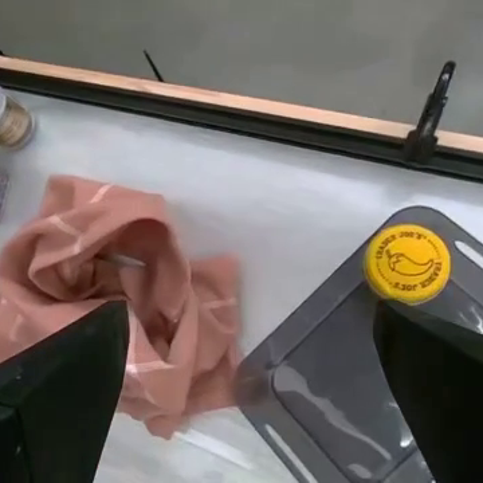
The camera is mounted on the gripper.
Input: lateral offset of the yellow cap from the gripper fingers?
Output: Right: 0.107 m
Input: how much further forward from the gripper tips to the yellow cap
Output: ~0.152 m
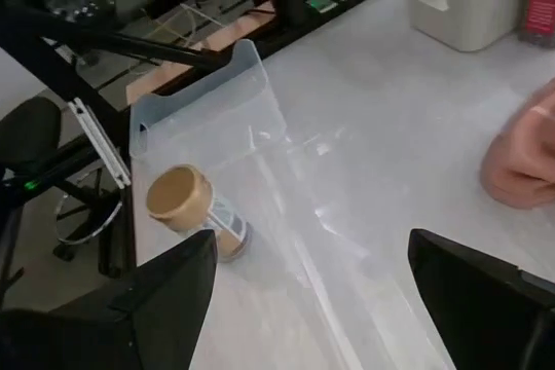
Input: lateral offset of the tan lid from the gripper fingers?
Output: Left: 0.105 m
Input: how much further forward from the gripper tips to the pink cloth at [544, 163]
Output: ~0.166 m
